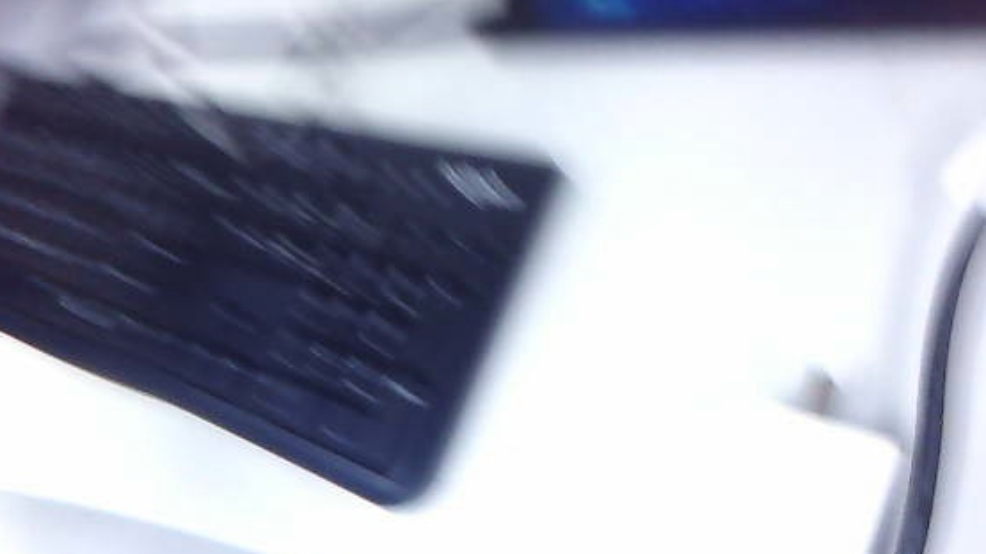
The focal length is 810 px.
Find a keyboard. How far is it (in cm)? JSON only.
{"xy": [294, 281], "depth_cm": 33.8}
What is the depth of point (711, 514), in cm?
25.3
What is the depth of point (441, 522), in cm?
29.6
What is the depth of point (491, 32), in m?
0.35
